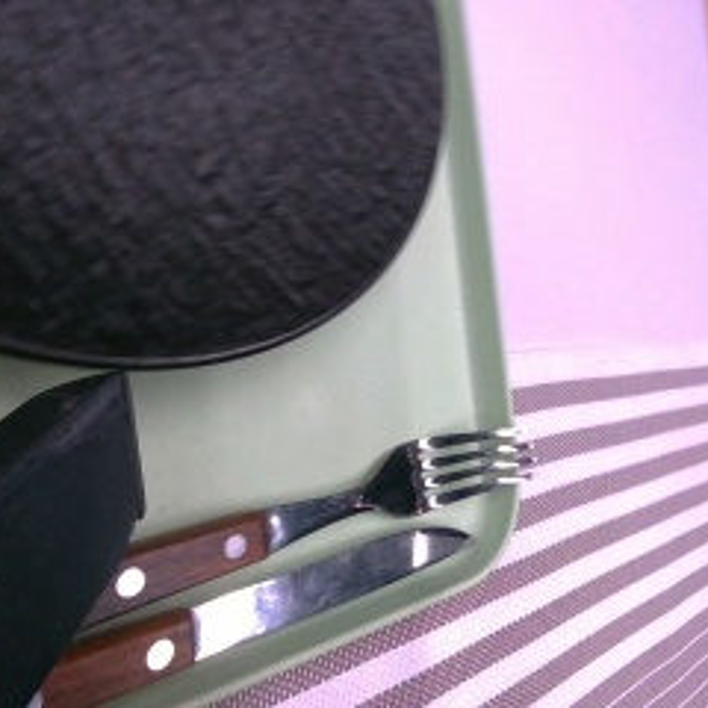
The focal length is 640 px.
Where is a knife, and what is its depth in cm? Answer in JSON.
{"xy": [119, 659], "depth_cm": 14.0}
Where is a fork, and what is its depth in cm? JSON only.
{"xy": [443, 467], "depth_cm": 22.3}
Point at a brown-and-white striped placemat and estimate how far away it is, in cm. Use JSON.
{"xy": [623, 612], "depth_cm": 30.3}
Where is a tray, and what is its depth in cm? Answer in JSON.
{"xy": [272, 426], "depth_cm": 18.3}
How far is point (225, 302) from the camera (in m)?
0.151
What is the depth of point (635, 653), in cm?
30.7
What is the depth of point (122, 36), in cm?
15.1
